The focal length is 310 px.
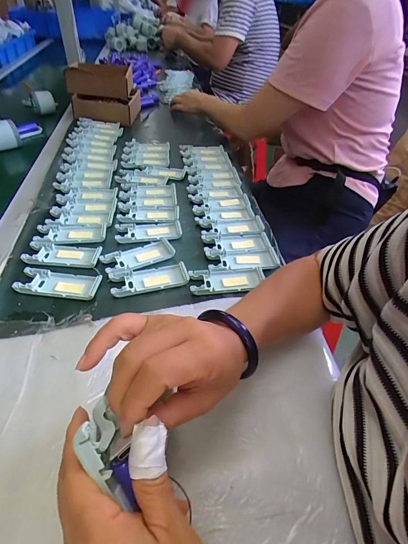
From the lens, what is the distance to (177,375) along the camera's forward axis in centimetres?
19.0

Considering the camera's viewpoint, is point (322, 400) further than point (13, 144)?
No

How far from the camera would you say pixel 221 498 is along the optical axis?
24.7 cm

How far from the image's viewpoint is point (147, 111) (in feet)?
3.159

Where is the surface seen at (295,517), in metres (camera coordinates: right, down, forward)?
(0.070, 0.189, 0.243)

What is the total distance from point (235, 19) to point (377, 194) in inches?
44.57

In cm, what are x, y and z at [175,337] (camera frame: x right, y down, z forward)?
(-1.9, 4.3, 20.7)

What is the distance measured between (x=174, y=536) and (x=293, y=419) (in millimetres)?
169

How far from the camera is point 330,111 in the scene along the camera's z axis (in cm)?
62.7

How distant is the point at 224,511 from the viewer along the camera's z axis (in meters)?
0.242

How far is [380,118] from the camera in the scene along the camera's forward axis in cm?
66.3

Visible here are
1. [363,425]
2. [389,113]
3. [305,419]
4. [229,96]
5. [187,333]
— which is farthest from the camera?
[229,96]

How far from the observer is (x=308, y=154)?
2.355 ft

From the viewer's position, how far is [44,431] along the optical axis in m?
0.278

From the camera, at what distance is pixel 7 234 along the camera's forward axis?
48.5 centimetres

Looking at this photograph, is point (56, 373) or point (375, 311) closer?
point (375, 311)

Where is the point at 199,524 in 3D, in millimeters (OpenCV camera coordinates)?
(-3, 189, 235)

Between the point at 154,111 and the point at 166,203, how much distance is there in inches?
20.79

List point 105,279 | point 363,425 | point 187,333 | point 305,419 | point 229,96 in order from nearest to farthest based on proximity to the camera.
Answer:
point 187,333 < point 363,425 < point 305,419 < point 105,279 < point 229,96

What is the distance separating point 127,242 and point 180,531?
1.290 ft

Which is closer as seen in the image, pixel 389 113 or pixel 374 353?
pixel 374 353

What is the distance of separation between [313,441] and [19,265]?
0.421 meters

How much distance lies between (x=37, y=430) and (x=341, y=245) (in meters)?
0.344
